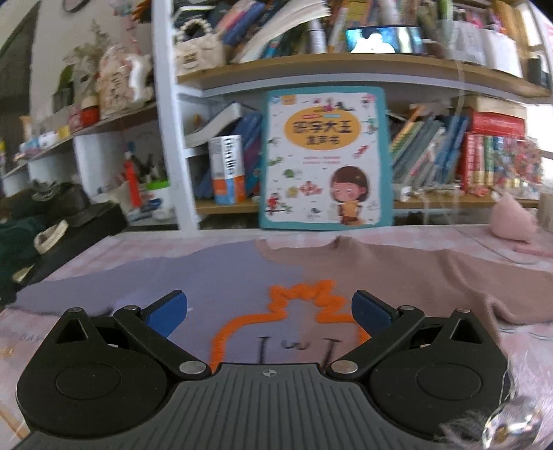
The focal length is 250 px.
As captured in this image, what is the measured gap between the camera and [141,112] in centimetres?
56.5

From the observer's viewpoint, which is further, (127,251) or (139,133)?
(139,133)

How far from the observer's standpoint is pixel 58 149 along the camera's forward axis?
0.717m

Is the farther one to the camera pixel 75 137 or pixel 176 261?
pixel 75 137

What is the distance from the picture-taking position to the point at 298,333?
21.8cm

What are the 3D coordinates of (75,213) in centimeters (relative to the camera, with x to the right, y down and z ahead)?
(-45.1, -3.9, 48.5)

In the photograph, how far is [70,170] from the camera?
2.971ft

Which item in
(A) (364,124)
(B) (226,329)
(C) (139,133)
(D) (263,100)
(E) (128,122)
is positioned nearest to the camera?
(B) (226,329)

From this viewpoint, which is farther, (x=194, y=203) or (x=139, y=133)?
(x=139, y=133)

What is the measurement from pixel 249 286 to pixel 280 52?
0.479 m

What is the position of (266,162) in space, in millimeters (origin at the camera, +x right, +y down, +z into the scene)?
(-2, -131, 490)

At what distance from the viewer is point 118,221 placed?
60.2cm

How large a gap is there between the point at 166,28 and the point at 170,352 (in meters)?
0.602

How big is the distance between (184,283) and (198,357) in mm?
131

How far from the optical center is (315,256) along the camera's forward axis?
0.353 metres

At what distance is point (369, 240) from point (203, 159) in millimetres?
421

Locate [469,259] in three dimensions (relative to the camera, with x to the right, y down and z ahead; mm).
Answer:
(277, 40, 272)

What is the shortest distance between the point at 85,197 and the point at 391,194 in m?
0.664

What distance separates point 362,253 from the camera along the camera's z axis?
13.15 inches

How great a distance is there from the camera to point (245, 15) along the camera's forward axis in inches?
16.68

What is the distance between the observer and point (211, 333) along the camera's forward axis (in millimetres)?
226

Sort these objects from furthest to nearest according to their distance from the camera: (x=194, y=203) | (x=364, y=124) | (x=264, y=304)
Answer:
(x=194, y=203) > (x=364, y=124) > (x=264, y=304)

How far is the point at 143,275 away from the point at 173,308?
27.7cm
